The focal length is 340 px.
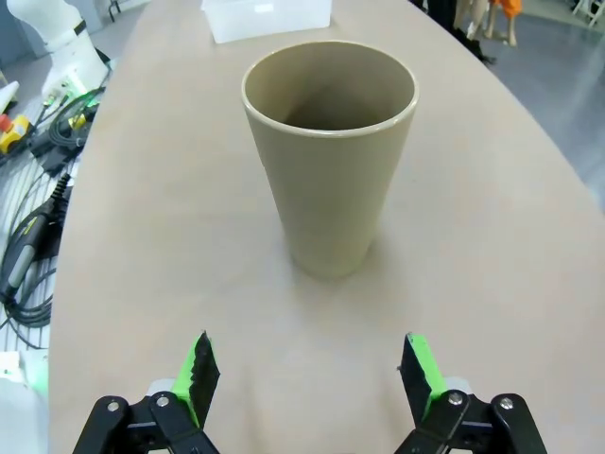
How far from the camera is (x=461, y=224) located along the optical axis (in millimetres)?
289

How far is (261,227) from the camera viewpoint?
0.298 m

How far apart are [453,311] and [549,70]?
2796mm

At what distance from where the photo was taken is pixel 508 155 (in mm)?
332

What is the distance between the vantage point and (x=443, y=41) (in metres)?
0.468

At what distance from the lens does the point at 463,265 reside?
269 mm

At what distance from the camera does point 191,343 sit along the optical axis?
249 mm

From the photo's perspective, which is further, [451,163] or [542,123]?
[542,123]

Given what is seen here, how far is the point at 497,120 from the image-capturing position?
1.187ft

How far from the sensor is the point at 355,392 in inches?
8.87

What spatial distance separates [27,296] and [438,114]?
66.8cm

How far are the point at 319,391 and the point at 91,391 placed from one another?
0.190 meters

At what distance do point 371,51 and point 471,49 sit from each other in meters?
2.250

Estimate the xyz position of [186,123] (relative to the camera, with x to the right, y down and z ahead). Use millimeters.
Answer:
(-143, -144, 382)

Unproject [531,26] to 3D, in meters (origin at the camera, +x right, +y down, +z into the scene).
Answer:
(2.238, -2.130, 2.350)

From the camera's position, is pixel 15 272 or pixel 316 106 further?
pixel 15 272

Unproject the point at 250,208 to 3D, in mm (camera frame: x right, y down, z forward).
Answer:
(-50, -31, 310)

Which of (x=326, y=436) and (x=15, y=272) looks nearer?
(x=326, y=436)

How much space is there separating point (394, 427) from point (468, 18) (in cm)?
233.4

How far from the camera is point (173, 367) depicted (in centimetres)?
24.0

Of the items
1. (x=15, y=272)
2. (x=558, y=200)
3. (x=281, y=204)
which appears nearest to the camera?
(x=281, y=204)

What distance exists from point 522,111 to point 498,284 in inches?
10.74

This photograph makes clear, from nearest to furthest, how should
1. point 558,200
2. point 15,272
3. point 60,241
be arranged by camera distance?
1. point 558,200
2. point 15,272
3. point 60,241
